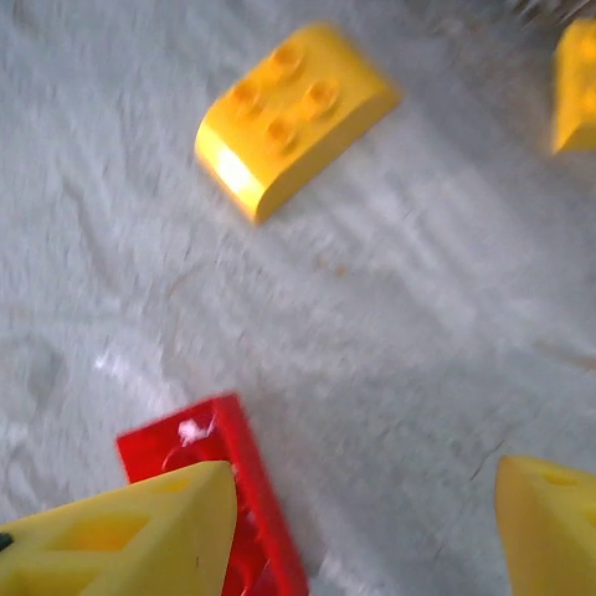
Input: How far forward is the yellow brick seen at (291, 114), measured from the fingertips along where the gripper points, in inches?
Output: Along the tool axis, the yellow brick seen at (291, 114) sits beyond the tool tip by 3.3 inches.
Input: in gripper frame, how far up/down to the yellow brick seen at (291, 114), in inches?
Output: The up/down offset of the yellow brick seen at (291, 114) from the tool axis, in the gripper frame, is 2.4 inches up.
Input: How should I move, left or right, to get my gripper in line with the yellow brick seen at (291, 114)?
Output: Aligning the TCP with the yellow brick seen at (291, 114) requires a shift to the left.
